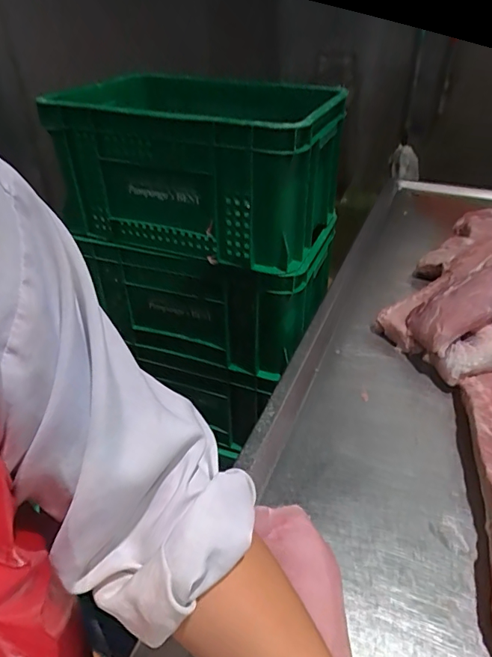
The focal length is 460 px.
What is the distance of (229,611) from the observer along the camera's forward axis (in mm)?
309

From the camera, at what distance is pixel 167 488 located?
1.089 feet

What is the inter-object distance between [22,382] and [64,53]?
1060 mm

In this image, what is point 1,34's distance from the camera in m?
0.985

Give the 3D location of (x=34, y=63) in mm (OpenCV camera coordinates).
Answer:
(-468, -585, 1016)

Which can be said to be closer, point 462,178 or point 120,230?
point 120,230

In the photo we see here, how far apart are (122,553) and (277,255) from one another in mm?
601

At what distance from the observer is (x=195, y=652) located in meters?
0.313

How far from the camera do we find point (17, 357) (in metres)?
0.236

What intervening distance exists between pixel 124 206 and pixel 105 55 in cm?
48.2

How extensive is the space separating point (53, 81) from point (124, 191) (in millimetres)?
375

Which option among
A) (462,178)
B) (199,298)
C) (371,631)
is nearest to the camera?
(371,631)

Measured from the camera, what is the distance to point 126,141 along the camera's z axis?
32.33 inches

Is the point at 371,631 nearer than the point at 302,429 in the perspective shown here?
Yes

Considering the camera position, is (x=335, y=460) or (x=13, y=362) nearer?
(x=13, y=362)

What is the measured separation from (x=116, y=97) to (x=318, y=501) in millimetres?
934

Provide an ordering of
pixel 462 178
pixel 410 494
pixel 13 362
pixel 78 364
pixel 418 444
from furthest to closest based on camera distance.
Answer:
1. pixel 462 178
2. pixel 418 444
3. pixel 410 494
4. pixel 78 364
5. pixel 13 362

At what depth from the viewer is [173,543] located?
300mm

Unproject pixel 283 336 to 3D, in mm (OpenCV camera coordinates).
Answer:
(76, 16, 926)

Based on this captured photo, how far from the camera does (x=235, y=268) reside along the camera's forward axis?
2.843 ft

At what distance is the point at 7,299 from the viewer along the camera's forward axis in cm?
22.8

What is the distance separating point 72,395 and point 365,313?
0.859 m

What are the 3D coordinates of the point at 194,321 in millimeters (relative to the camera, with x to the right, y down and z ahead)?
(-110, -15, 991)
